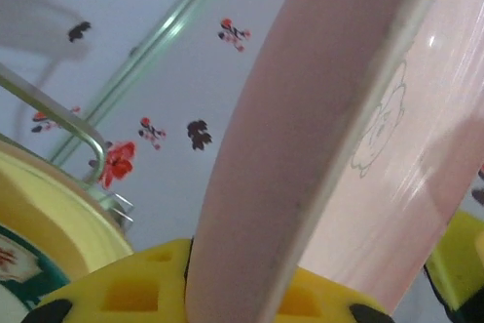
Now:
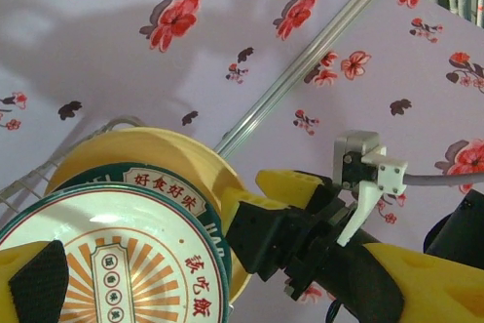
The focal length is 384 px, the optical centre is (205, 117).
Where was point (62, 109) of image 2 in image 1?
out of view
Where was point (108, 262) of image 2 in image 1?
out of view
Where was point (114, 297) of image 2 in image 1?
out of view
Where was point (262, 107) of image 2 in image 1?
[179, 15]
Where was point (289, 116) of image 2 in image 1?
[213, 27]
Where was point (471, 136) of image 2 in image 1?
hidden
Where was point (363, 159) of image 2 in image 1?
moved
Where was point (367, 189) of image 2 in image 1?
moved
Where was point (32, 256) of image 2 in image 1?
on the gripper
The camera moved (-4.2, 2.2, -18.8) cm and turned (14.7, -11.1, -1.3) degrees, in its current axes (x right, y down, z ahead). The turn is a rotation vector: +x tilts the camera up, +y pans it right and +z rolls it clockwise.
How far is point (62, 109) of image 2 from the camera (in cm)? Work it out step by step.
Match in image 1: out of view, so can't triangulate
Depth ≈ 62.6 cm
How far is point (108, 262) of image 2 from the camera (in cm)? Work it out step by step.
Match in image 1: out of view, so can't triangulate
Depth ≈ 27.7 cm
